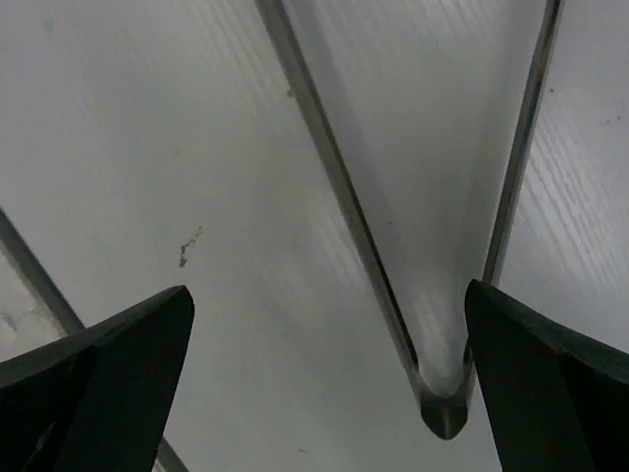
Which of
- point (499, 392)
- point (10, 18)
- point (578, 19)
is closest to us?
point (499, 392)

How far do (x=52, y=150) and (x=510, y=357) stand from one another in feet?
0.650

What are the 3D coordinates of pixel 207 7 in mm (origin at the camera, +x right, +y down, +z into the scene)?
(-39, -84, 175)

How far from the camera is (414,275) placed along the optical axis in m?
0.190

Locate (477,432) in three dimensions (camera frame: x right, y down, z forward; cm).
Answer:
(7.2, 8.8, 20.8)

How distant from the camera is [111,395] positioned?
0.332ft

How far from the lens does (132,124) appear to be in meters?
0.197

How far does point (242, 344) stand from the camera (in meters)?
0.220

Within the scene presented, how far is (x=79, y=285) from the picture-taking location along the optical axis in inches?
9.04

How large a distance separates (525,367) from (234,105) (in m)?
0.139

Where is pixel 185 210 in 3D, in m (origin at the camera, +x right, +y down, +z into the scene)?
(-0.054, -0.011, 0.205)

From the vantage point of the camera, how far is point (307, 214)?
0.193 m

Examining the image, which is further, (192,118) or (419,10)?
(192,118)

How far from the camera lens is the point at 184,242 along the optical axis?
0.210 metres

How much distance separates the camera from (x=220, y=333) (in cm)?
22.1

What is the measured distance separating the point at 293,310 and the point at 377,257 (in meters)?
0.045

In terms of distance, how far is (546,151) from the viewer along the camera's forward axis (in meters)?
0.164

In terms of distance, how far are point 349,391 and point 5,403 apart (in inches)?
6.44

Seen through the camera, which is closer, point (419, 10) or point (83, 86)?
point (419, 10)

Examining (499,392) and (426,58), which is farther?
(426,58)

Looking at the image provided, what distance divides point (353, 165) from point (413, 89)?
0.117 feet

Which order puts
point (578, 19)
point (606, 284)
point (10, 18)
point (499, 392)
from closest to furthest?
point (499, 392) < point (578, 19) < point (606, 284) < point (10, 18)

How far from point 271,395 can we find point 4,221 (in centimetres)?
14.8
